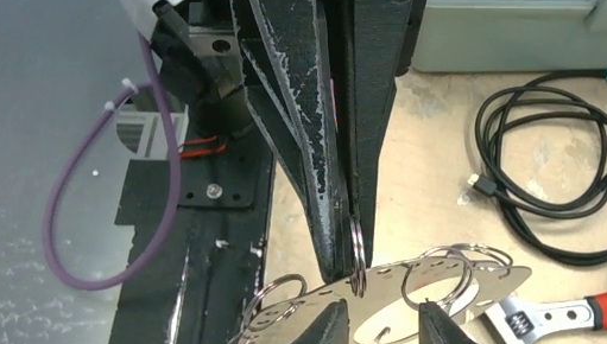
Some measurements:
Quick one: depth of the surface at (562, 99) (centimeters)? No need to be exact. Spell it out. fifty-one centimetres
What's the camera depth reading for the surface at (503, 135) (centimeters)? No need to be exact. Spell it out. forty-nine centimetres
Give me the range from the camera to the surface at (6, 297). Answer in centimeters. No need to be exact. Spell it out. forty-four centimetres
